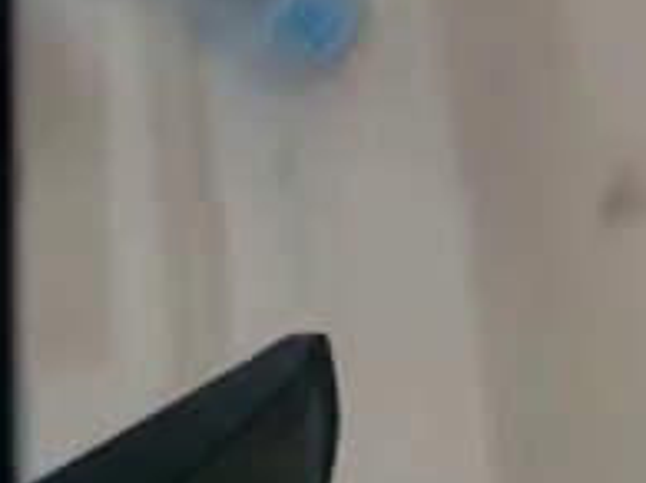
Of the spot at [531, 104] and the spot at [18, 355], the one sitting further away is the spot at [18, 355].
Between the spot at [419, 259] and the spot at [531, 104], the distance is 65 mm.
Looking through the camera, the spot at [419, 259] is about 368 mm away.
